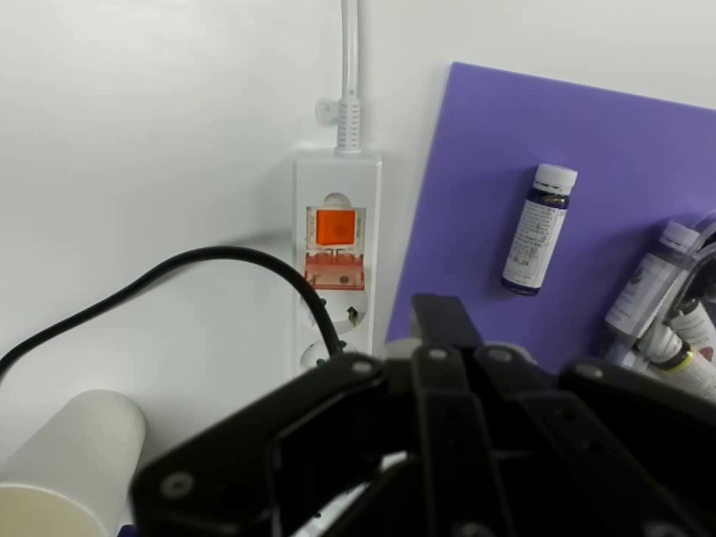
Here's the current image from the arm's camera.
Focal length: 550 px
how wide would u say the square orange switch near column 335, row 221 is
0.021 m.
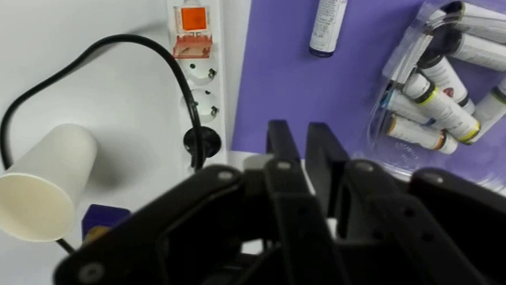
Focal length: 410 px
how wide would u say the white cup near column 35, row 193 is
0.082 m.
